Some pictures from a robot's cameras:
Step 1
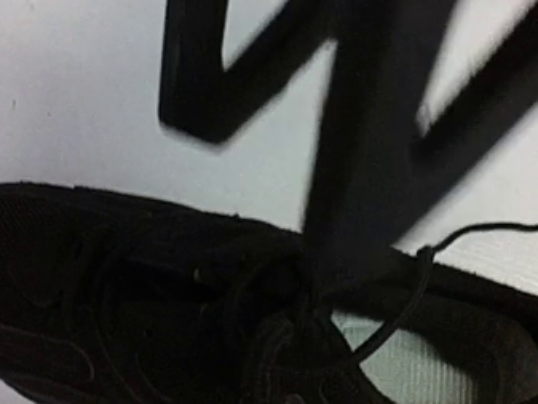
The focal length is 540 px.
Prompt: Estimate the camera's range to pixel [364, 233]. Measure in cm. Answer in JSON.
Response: {"result_cm": 7}

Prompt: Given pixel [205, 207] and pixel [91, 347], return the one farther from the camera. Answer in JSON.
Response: {"result": "pixel [205, 207]"}

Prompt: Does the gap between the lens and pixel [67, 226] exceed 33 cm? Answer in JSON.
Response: {"result": false}

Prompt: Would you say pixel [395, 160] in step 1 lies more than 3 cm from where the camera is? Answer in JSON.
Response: {"result": true}

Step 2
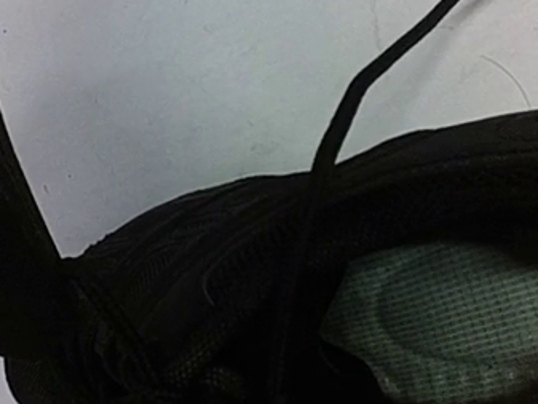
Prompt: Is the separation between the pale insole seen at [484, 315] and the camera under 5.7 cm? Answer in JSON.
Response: {"result": false}

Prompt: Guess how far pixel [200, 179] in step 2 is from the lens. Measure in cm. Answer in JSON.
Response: {"result_cm": 23}

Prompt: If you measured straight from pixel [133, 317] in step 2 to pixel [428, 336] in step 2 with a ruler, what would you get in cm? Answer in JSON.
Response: {"result_cm": 7}

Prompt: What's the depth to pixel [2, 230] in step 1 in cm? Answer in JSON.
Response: {"result_cm": 19}

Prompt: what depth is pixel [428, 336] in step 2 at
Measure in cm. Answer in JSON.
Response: {"result_cm": 13}

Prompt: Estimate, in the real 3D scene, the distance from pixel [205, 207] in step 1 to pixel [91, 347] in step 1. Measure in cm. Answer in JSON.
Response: {"result_cm": 12}

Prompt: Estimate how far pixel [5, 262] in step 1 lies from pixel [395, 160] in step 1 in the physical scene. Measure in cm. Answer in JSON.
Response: {"result_cm": 17}

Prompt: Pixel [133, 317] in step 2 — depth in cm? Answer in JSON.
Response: {"result_cm": 12}

